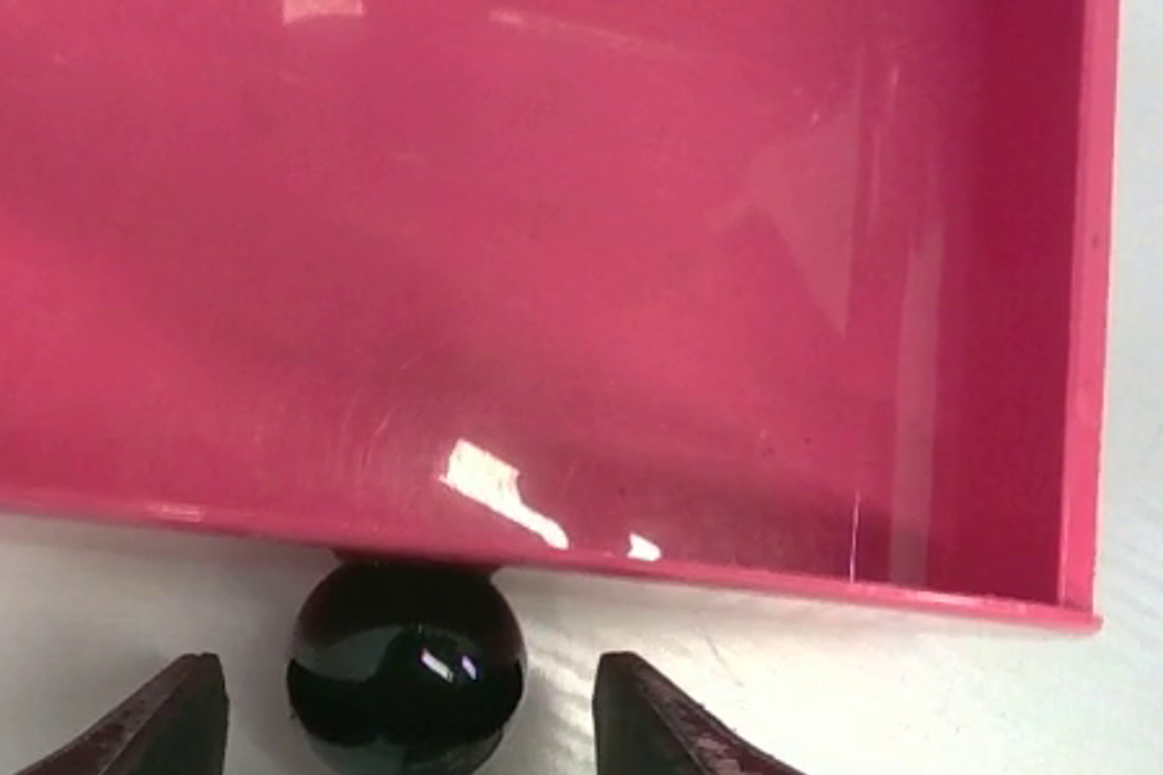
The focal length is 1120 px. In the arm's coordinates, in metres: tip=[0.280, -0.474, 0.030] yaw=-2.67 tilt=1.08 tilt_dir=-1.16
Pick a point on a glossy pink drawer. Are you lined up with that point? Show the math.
Glossy pink drawer: at (396, 226)
Going straight down, the gripper lands at: (408, 677)
Error right in the image ≈ 0.000 m
Error up in the image ≈ 0.070 m
Image right, in the arm's axes = (cos(yaw), sin(yaw)) = (cos(-2.67), sin(-2.67)) = (-0.891, -0.454)
Image up, in the arm's axes = (-sin(yaw), cos(yaw)) = (0.454, -0.891)
Move = error right × image right + error up × image up = 0.000 × (-0.891, -0.454) + 0.070 × (0.454, -0.891) = (0.032, -0.062) m
Goal = tip + move = (0.280, -0.474) + (0.032, -0.062) = (0.312, -0.536) m
Length of the move = √(0.032² + (-0.062)²) = 0.070 m
Lined up (within 0.02 m)? 0.070 ≥ 0.02, so no
